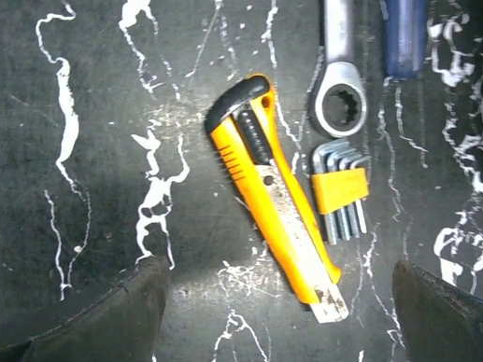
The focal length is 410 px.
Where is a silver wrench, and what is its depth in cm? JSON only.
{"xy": [340, 97], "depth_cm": 23.4}
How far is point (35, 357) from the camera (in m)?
0.071
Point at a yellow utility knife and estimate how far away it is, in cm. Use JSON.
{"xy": [241, 116], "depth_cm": 20.2}
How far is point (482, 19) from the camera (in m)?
0.259
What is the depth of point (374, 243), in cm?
25.4
